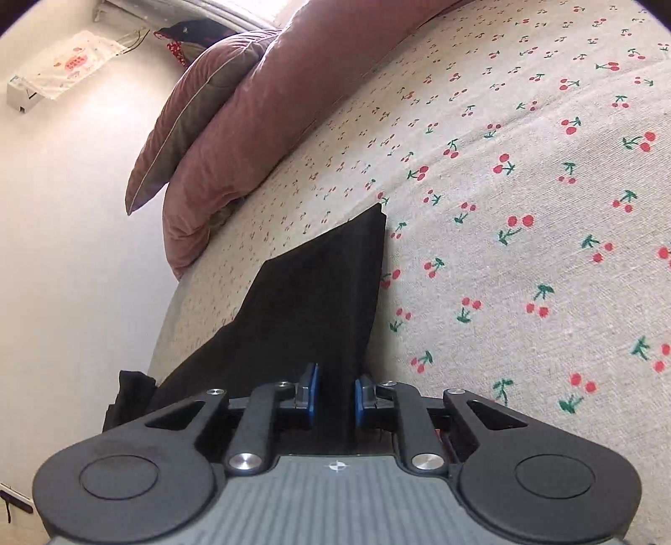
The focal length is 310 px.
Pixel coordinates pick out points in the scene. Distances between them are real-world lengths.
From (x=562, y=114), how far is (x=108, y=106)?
2.233 m

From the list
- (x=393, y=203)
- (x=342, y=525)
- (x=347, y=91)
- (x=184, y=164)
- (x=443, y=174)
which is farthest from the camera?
(x=184, y=164)

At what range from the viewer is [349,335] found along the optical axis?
0.147 meters

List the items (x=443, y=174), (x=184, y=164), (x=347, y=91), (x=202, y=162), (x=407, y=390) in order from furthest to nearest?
(x=184, y=164) > (x=202, y=162) > (x=347, y=91) > (x=443, y=174) > (x=407, y=390)

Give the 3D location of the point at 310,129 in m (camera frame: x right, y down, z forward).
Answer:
(-0.055, -0.312, 0.525)

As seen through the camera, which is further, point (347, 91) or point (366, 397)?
point (347, 91)

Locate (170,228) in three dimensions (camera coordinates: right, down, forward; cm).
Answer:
(-48.8, -19.4, 78.9)

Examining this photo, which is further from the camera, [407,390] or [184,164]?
[184,164]

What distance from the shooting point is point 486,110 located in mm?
166

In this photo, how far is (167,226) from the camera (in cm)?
80.0

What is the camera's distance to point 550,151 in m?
0.117

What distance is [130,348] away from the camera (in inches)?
47.13

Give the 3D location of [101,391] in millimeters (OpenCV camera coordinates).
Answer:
(-1054, 424, 1035)

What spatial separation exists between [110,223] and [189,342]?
48.26 inches

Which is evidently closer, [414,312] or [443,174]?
[414,312]

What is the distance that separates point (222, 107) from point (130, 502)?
728mm

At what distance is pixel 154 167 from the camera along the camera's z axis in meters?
0.711

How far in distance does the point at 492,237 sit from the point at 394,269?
59 mm

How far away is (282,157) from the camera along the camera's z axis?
0.562 metres

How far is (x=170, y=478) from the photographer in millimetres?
47

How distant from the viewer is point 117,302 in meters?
1.200

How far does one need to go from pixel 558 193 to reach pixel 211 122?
2.256 feet

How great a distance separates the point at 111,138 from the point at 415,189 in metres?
1.958
